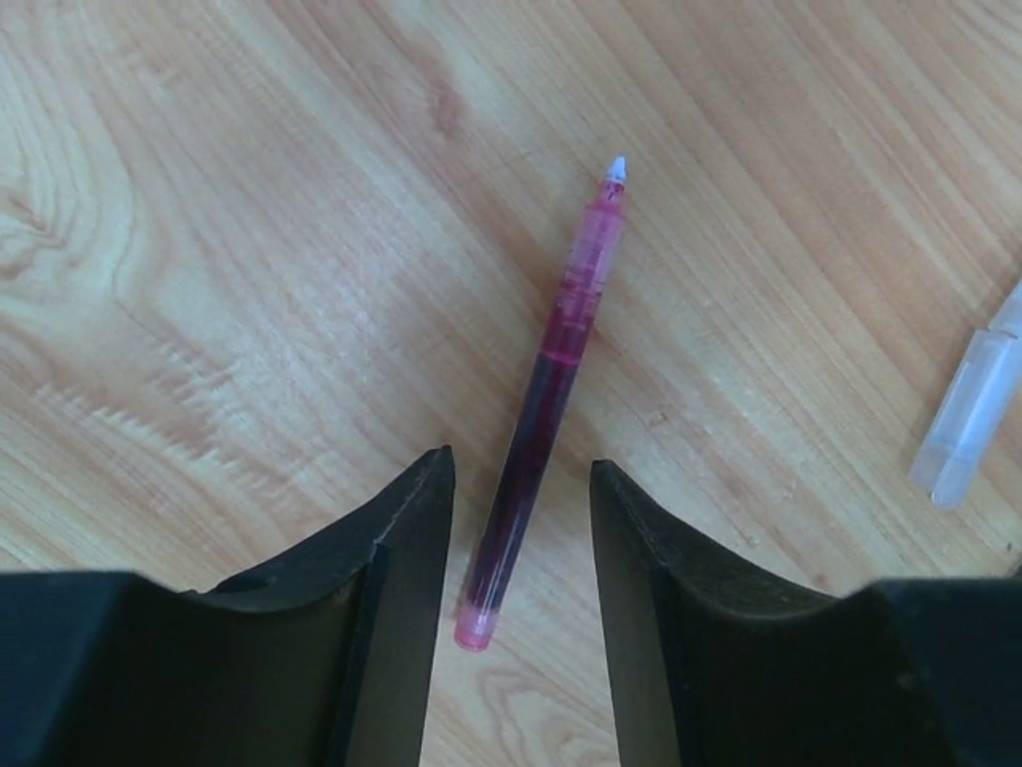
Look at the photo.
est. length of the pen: 0.122 m
